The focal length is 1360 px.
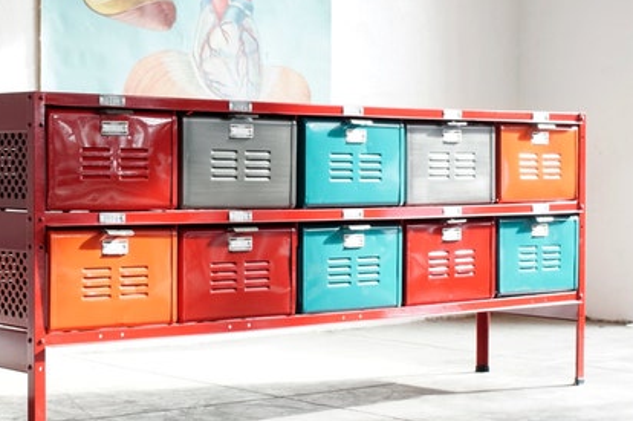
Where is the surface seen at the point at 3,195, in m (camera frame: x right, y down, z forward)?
(-1.10, -0.05, 4.73)

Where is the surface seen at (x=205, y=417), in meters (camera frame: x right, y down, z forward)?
(-0.44, 0.82, 5.41)

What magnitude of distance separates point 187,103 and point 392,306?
1390 millimetres

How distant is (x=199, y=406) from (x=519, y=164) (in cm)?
181

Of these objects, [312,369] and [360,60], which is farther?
[360,60]

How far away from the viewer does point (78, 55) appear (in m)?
7.05

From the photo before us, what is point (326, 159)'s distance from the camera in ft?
17.7

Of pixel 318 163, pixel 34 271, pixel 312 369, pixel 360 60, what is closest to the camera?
pixel 34 271

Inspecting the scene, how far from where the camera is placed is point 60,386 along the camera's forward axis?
19.9ft

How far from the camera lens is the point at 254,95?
25.8 feet

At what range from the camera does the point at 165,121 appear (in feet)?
15.8

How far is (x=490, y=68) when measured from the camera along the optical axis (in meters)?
9.37

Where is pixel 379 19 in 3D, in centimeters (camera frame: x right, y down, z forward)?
(41, -122, 865)

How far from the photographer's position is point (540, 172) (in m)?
6.30

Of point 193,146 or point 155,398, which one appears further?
point 155,398

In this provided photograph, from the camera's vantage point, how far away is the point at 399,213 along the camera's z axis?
5659 mm

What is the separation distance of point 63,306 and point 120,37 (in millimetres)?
2915

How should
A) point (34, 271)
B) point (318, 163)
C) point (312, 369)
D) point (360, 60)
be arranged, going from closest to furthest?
point (34, 271), point (318, 163), point (312, 369), point (360, 60)

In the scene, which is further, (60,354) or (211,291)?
(60,354)

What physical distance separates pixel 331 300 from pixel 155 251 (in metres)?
0.90

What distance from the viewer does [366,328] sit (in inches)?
336

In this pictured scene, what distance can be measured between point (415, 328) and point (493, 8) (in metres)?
2.34

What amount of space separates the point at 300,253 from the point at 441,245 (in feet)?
2.63
